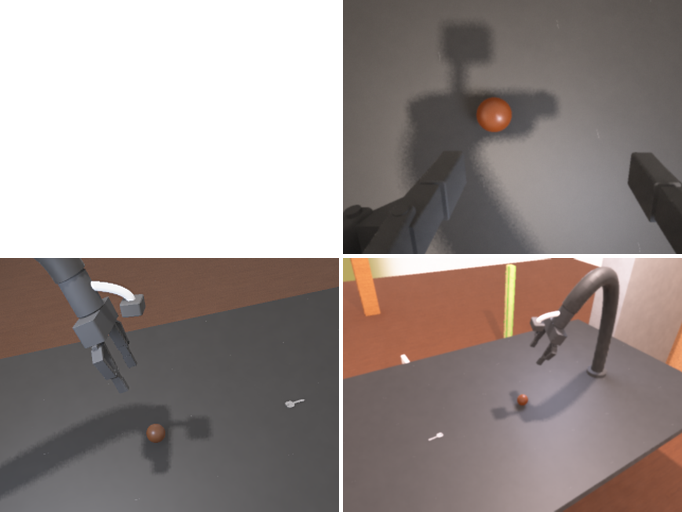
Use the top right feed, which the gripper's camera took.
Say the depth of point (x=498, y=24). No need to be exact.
331 mm

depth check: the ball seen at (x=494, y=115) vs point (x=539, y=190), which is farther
point (x=539, y=190)

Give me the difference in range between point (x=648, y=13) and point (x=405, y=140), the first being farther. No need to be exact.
48 mm

